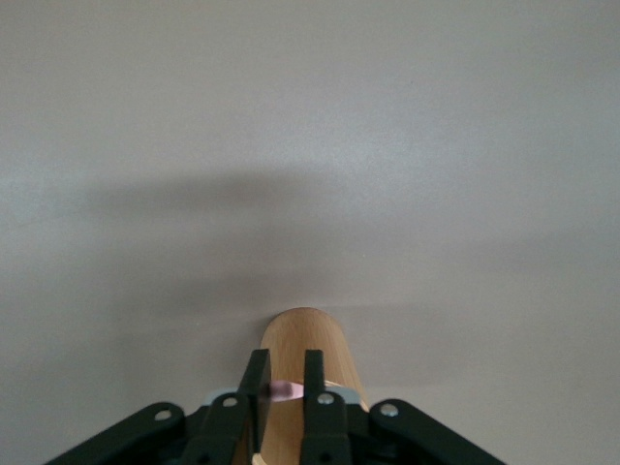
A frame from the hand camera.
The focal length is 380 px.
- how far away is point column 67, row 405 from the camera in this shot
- 36.0 centimetres
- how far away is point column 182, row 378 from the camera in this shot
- 36.2 centimetres
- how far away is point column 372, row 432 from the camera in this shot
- 10.8 centimetres
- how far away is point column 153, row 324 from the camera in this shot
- 35.3 centimetres
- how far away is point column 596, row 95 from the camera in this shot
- 33.8 centimetres
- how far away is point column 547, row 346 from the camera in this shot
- 37.5 centimetres
